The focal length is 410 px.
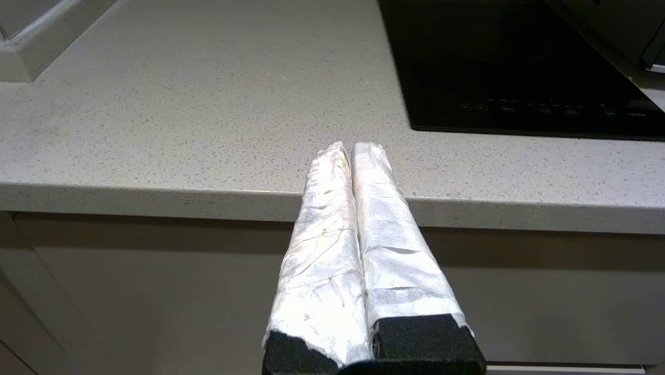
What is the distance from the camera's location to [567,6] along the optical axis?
2.396 ft

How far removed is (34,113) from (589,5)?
2.647 ft

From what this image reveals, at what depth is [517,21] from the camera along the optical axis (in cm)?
68.9

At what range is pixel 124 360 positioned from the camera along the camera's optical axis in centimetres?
68.3

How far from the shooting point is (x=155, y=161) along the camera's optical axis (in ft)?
1.284

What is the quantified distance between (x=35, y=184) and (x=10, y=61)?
0.207m

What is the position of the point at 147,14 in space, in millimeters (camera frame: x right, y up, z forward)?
(-309, 289, 646)

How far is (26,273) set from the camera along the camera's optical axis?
512 mm

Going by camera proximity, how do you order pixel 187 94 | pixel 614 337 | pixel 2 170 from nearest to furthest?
pixel 2 170, pixel 187 94, pixel 614 337

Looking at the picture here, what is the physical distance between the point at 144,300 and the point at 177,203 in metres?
0.244

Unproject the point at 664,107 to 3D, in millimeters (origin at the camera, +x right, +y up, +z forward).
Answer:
(415, 101, 523)

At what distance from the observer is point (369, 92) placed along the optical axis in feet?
1.671

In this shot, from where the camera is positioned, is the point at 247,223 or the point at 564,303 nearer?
the point at 247,223

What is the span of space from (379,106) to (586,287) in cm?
35.1

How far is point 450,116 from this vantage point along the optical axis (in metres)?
0.473

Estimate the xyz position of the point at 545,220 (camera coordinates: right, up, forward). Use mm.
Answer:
(206, -32, 402)

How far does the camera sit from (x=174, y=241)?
1.482 feet

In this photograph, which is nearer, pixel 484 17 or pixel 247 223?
pixel 247 223

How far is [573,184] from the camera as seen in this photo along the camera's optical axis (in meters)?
0.408

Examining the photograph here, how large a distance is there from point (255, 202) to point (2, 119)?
1.027 ft

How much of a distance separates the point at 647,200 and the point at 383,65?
13.29 inches

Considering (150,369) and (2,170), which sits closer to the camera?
(2,170)

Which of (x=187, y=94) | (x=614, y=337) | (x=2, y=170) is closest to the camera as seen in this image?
(x=2, y=170)
